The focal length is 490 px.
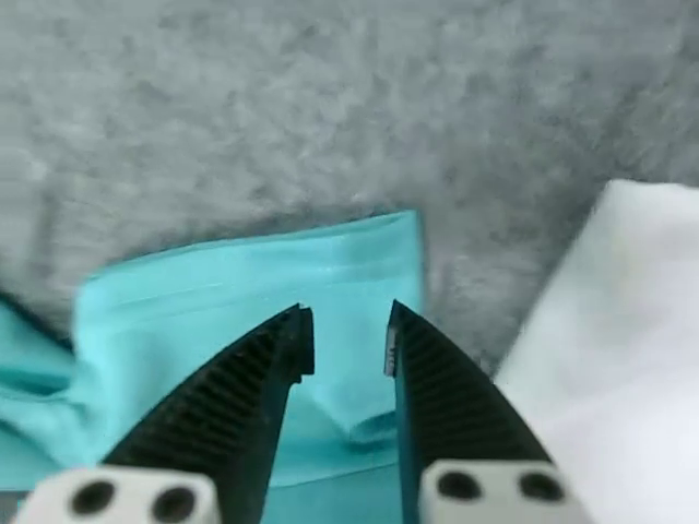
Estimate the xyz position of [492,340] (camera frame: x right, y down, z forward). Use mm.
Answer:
(47, 27, 156)

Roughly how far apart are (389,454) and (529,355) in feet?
0.191

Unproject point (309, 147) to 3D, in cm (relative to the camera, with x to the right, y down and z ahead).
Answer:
(-0.9, -2.9, 13.2)

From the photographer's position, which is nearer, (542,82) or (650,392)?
(542,82)

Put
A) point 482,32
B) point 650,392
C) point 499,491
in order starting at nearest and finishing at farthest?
point 499,491
point 482,32
point 650,392

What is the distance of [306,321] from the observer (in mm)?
124

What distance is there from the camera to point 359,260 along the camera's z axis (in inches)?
5.58

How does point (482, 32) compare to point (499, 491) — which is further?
point (482, 32)

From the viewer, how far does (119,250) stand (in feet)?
0.490

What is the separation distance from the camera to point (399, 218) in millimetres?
138

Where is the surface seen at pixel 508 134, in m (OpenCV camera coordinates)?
(0.042, -0.031, 0.128)

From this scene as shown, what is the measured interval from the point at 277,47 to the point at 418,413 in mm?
90

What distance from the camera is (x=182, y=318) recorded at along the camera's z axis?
15.0 cm

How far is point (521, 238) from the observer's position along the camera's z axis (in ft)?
0.461

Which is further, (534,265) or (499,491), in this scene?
(534,265)

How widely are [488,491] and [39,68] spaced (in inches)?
5.46

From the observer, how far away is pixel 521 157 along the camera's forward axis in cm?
13.0

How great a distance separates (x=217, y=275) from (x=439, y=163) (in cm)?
7.1

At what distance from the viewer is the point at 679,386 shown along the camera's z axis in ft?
0.463

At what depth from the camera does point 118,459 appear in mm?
81

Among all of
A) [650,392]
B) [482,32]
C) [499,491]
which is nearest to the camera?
[499,491]

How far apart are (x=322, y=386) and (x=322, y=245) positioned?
0.159ft
